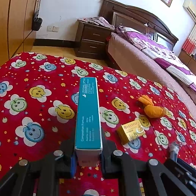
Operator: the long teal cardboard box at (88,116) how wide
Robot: 1.8 cm
